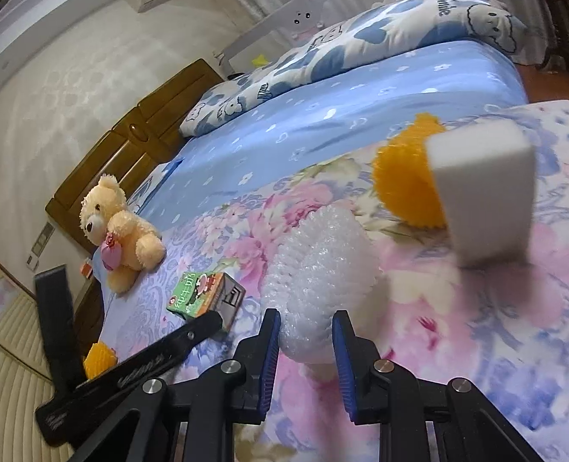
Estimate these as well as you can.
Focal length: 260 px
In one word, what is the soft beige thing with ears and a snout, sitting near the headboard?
Teddy

Depth estimate for point (96, 289), please.
1.402 m

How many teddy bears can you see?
One

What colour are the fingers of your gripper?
Black

What's the depth to point (300, 208)?
0.278 m

From the camera, how far is the spot @ (486, 194)?
0.086 m

What's the depth of point (490, 235) in this frame?
0.101 m

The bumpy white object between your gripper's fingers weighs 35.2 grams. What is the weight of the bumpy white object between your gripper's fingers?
35.2 grams

